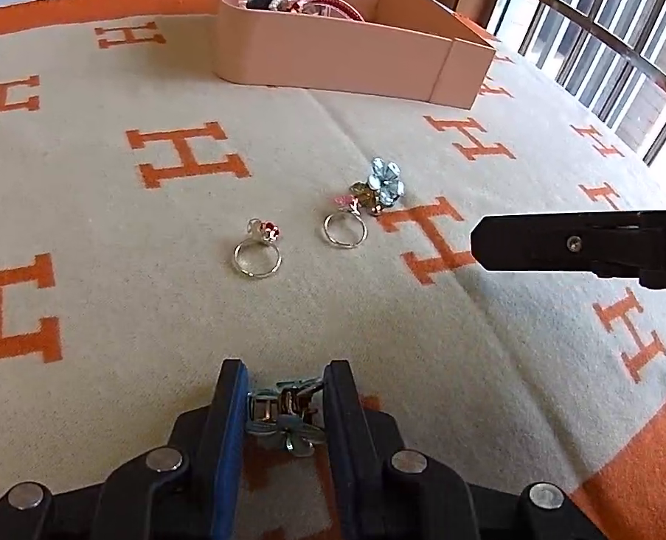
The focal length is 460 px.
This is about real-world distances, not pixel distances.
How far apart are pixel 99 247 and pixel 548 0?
91.1 cm

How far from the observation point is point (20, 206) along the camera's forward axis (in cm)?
14.5

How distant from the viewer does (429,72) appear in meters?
0.27

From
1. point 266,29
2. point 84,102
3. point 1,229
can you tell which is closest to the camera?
point 1,229

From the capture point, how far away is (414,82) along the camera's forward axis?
10.57 inches

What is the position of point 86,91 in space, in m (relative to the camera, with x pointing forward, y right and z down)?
(0.204, -0.130, -0.097)

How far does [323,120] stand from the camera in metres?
0.23

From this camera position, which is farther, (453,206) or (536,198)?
(536,198)

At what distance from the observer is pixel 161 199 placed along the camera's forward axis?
16.6cm

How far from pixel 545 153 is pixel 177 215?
0.25 meters

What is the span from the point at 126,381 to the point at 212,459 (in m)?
0.06

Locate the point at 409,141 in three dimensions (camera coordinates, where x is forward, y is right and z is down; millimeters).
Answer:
(242, 43, -70)

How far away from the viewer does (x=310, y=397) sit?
12.6 centimetres

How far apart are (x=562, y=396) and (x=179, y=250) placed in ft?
0.51

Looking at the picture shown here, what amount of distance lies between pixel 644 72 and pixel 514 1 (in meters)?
0.36

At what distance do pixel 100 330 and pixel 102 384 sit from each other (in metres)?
0.02

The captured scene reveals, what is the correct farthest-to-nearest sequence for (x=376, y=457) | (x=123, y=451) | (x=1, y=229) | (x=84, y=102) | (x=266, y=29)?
(x=266, y=29), (x=84, y=102), (x=1, y=229), (x=123, y=451), (x=376, y=457)

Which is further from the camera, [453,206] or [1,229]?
[453,206]

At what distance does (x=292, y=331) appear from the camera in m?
0.14

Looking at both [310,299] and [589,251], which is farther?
[310,299]

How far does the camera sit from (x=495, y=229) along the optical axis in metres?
0.15

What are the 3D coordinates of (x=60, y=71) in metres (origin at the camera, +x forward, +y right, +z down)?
(0.212, -0.156, -0.118)

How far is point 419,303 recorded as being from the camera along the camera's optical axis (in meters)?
0.17
